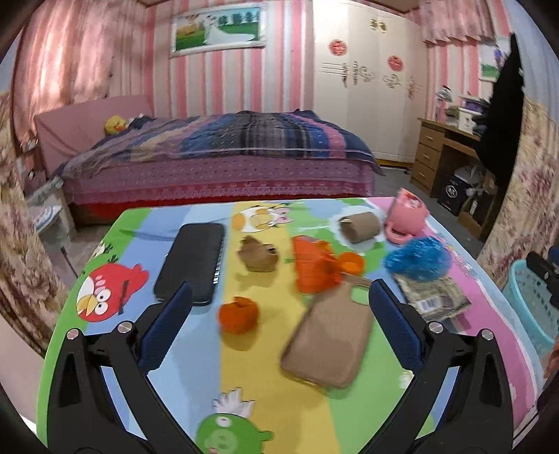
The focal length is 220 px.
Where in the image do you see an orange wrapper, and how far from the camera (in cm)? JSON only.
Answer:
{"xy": [313, 265], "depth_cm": 24.4}

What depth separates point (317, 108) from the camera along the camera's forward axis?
6.922 feet

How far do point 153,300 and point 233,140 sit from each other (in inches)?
36.75

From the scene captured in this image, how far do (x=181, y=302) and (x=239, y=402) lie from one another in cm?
13.1

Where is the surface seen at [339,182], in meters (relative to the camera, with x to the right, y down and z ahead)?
(0.313, -0.207, 1.083)

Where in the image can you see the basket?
[534,300]

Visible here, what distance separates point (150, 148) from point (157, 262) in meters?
0.972

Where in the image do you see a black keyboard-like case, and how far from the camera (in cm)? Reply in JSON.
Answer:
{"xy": [194, 264], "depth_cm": 27.1}

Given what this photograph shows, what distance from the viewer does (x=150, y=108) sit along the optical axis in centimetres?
239.0

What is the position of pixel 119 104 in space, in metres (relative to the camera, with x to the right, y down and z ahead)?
(-1.853, -1.361, 1.708)

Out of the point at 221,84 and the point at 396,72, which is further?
the point at 221,84

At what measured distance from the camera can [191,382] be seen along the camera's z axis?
0.151 m

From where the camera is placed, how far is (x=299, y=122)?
143.5 cm

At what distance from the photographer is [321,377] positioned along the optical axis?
0.526 ft

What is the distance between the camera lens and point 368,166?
3.379 ft

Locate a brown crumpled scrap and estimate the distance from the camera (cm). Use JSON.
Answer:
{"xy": [259, 257], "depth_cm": 26.9}

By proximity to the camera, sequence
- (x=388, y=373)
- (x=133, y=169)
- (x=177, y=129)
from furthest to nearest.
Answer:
(x=177, y=129) → (x=133, y=169) → (x=388, y=373)

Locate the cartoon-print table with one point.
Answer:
[110,392]

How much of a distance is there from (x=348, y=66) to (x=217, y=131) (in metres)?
1.845

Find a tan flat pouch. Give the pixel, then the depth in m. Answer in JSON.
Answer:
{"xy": [330, 342], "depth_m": 0.194}

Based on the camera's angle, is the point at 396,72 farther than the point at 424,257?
Yes

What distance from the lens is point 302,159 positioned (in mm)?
1023

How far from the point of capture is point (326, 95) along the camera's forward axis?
2042mm
